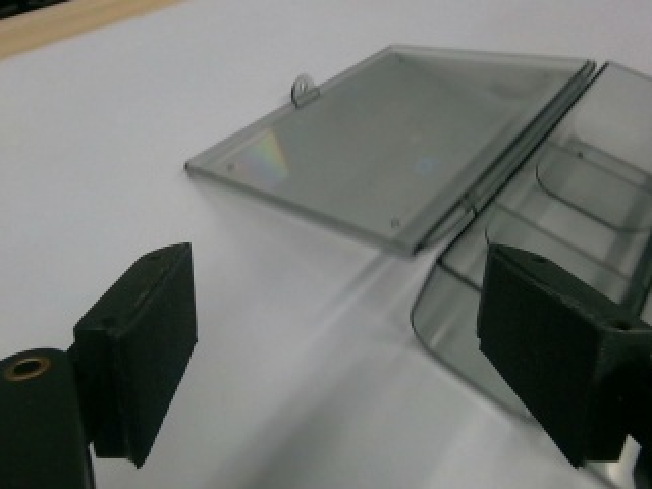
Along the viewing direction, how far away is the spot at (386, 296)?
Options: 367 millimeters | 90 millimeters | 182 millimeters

182 millimeters

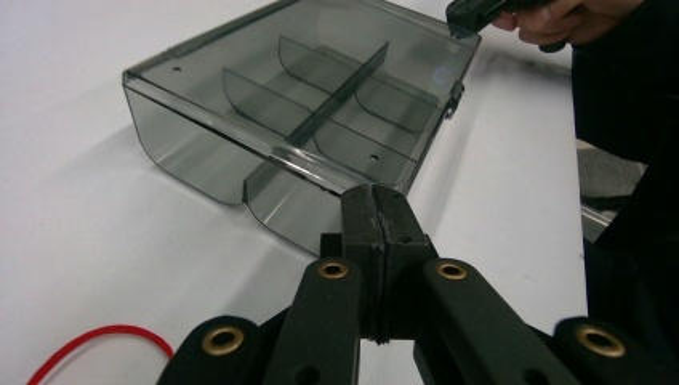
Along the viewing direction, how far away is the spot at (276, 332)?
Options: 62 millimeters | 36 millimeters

62 millimeters

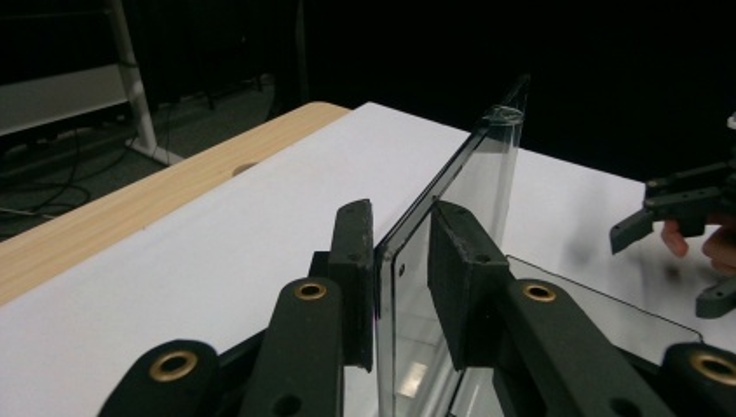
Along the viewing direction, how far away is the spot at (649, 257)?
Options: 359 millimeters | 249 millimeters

359 millimeters

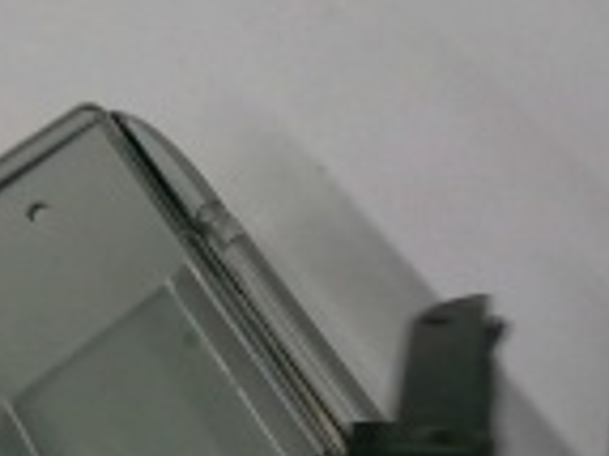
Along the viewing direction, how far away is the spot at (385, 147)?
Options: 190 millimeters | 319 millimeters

190 millimeters

